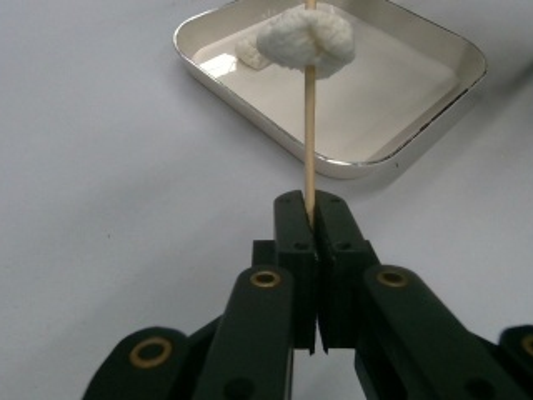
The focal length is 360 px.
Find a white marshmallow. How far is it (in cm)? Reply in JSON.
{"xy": [305, 37], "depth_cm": 9.3}
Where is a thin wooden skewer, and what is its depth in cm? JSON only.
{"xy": [310, 197], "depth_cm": 9.7}
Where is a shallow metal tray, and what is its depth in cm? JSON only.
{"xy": [388, 100], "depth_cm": 21.5}
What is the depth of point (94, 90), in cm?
20.5
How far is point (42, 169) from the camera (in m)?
0.17
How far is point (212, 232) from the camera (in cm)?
15.8
